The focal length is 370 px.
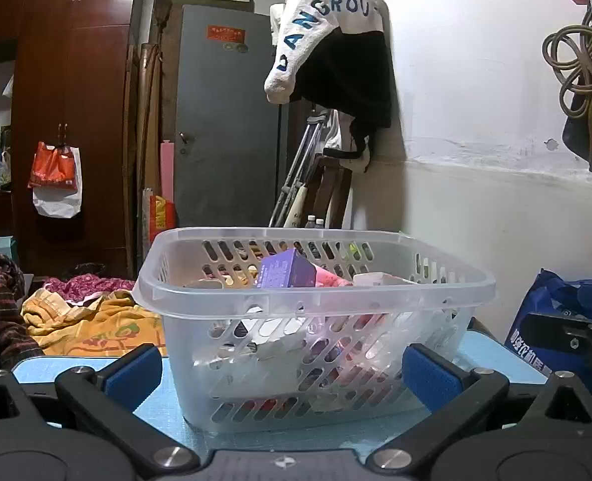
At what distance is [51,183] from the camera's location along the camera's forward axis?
6.005 feet

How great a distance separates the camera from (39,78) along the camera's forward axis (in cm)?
172.1

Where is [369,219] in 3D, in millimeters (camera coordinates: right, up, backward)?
(302, 88, -1501)

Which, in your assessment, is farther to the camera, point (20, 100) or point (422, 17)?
point (20, 100)

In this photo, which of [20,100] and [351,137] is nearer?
[351,137]

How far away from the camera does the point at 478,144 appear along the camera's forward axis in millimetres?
918

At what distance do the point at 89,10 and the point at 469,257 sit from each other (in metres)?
2.42

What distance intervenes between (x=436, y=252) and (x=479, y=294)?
4.49 inches

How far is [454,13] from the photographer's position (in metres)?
0.92

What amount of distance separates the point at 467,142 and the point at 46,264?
2.35m

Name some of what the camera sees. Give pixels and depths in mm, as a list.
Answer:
- filled basket (316, 295): 222 mm

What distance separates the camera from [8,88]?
1738mm

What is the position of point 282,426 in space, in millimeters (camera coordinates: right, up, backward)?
(-10, -146, -266)

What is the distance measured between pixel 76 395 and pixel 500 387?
0.11m

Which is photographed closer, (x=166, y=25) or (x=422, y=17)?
(x=422, y=17)

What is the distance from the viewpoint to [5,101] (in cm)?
200.0

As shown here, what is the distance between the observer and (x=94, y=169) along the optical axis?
78.22 inches

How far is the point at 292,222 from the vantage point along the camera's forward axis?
185.8 centimetres
